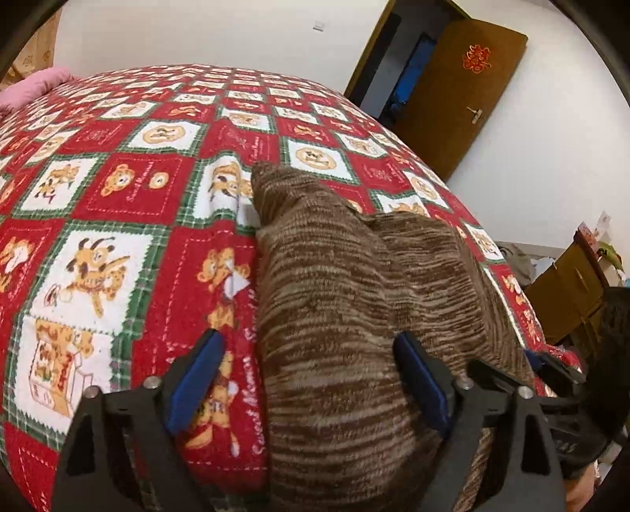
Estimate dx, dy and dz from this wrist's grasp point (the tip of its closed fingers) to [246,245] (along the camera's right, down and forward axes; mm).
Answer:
(-38, -48, 16)

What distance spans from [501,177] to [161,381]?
2.227m

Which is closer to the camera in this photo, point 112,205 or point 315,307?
point 315,307

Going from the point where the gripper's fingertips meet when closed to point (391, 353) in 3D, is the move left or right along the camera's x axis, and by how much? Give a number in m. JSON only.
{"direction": "right", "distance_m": 0.037}

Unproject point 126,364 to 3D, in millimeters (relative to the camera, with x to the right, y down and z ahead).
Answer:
(-81, 44, 79)

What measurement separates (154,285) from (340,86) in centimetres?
232.1

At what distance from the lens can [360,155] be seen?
0.333 meters

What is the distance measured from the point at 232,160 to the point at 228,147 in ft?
0.110

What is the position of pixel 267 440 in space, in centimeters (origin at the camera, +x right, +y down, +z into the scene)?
(-1.7, 7.4, 8.2)

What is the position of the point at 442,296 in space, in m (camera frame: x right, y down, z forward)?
(0.089, 0.020, 0.141)

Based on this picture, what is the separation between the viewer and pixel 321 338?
0.281 ft

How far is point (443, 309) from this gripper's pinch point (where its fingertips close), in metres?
0.088

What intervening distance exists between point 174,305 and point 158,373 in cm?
3.6

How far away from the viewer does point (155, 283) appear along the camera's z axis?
10.9cm

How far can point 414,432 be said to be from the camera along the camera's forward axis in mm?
71

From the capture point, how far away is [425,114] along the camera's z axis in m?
1.949

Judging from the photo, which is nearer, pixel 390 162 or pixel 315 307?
pixel 315 307

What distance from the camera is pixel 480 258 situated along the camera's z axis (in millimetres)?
274

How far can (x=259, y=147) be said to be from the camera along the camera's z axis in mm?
247

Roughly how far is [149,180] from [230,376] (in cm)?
16.1

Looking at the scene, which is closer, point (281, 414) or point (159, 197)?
point (281, 414)

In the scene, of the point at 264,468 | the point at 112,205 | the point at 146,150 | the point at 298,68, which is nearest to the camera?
the point at 264,468

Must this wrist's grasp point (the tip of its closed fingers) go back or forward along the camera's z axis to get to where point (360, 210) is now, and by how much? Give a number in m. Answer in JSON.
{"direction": "forward", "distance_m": 0.097}

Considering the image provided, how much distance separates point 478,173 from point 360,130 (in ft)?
6.195

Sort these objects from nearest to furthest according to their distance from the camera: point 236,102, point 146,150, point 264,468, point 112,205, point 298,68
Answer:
point 264,468 → point 112,205 → point 146,150 → point 236,102 → point 298,68

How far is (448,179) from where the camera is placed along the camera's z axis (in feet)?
6.371

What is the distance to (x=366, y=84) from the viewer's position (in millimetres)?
2942
